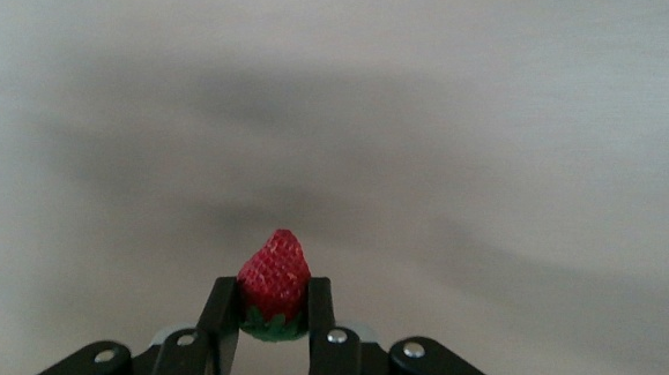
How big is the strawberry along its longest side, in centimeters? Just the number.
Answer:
3.6
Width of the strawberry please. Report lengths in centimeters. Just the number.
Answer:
2.4
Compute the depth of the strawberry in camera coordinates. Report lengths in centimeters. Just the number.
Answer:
14.9
